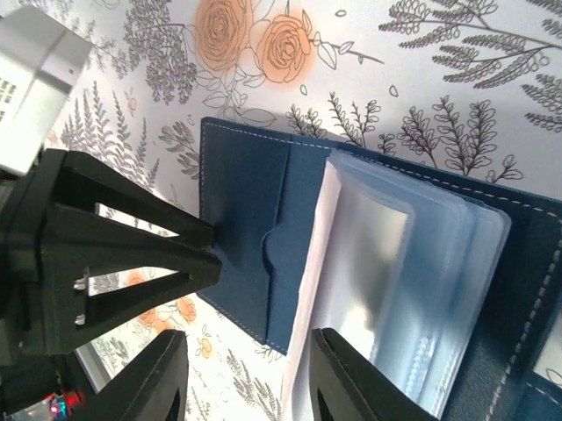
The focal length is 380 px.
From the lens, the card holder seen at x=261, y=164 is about 6.6 inches away.
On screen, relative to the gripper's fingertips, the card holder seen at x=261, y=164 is higher.
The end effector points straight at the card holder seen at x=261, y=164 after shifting 0.1 inches to the right and 0.8 inches up.
